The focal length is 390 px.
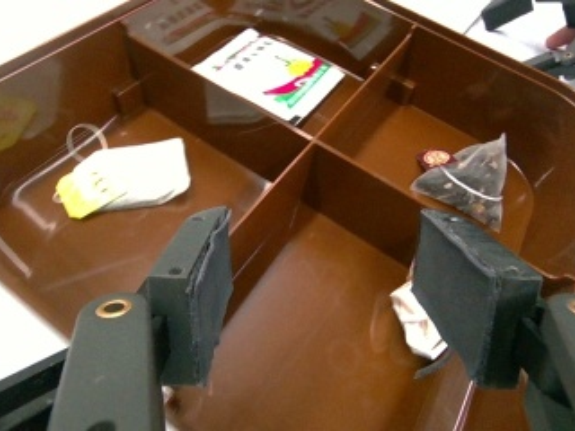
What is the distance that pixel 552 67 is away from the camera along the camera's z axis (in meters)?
0.28

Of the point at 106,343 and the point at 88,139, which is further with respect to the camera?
the point at 88,139

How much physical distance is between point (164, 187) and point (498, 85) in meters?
0.21

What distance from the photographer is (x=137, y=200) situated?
0.20m

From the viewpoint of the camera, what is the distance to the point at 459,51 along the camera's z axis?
9.27 inches

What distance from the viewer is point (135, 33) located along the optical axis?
21.6 cm

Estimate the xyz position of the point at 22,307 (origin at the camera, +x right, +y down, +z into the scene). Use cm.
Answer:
(-11.9, 4.2, 17.4)

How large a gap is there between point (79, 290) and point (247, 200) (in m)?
0.09

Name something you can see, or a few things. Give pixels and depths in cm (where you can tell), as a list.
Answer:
- yellow tag (79, 196): 19.6 cm
- crumpled white bag (419, 322)
- flat printed paper sachet (272, 74): 26.4 cm

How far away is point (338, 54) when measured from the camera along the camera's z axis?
0.920ft

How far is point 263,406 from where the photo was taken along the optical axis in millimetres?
164

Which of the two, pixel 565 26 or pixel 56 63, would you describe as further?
pixel 565 26

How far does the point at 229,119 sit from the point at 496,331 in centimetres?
16.8

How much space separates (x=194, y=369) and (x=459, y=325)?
5.3cm

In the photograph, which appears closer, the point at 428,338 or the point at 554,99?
the point at 428,338

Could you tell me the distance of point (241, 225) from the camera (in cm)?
15.4

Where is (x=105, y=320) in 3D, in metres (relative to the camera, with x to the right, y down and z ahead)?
(-0.030, 0.017, 0.063)

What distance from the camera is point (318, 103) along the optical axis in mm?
260
